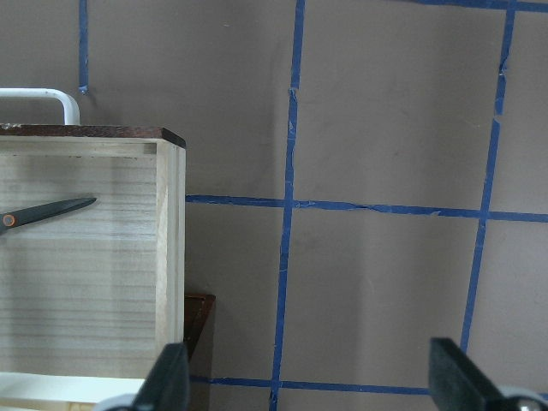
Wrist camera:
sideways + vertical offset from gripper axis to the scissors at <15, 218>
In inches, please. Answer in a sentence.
To line the gripper up with the scissors at <15, 218>, it should move 10.1 inches left and 0.9 inches up.
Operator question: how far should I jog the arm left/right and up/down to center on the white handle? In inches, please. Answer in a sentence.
Depth aside, aligning with the white handle needs a move of 9.1 inches left and 5.1 inches up.
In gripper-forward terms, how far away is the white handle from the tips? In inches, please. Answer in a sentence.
The forward distance from the fingertips along the tool axis to the white handle is 7.2 inches.
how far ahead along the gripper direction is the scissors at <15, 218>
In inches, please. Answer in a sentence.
The scissors at <15, 218> lie ahead of the gripper tips, along the gripper axis, by 8.4 inches.
